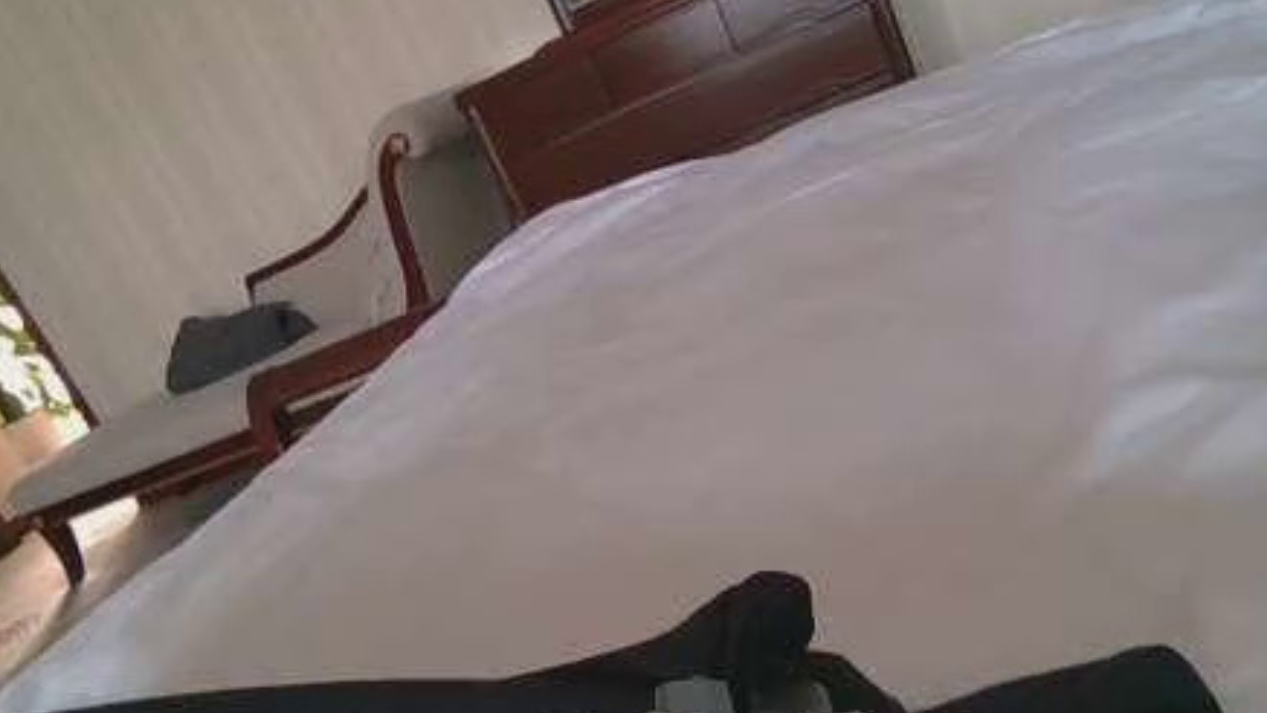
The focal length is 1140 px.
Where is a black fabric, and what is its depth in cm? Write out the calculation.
Position in the image: (213, 346)
Opposite edges: (169, 362), (298, 310)
Apparent size = √((298 − 169)² + (362 − 310)²) = 139 px
Physical size ≈ 44.9 cm
Distance from the camera = focal length × physical size / apparent size = 1140 × 44.9 / 139 = 368.2 cm
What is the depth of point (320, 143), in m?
3.69
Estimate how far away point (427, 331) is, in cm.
127.7
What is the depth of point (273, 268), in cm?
382.6
